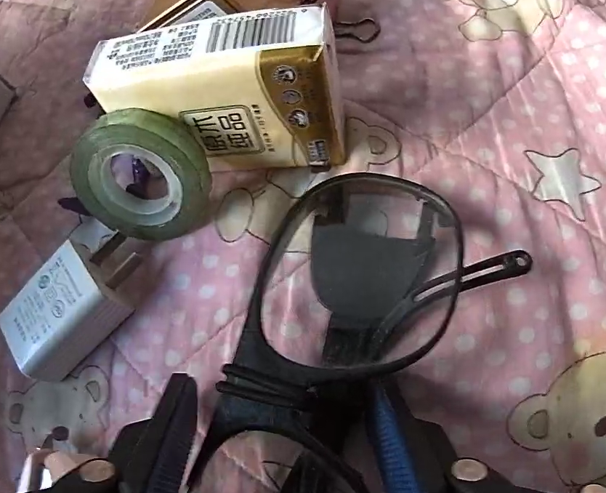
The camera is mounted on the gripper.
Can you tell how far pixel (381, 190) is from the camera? ~144 mm
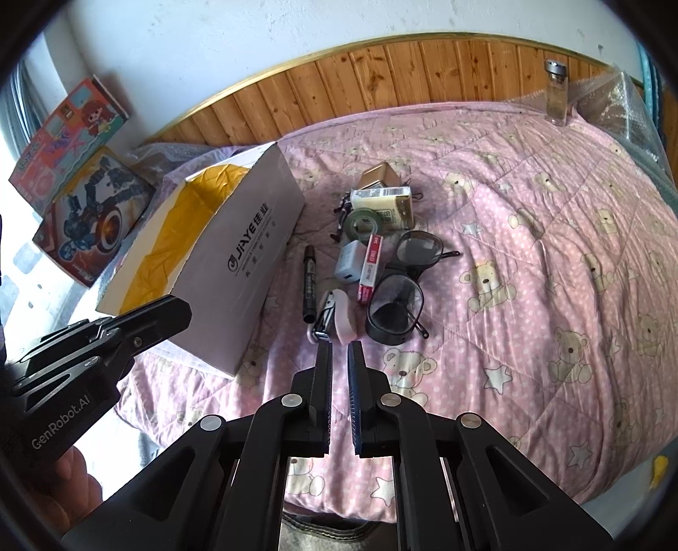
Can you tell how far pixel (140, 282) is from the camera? ~373 mm
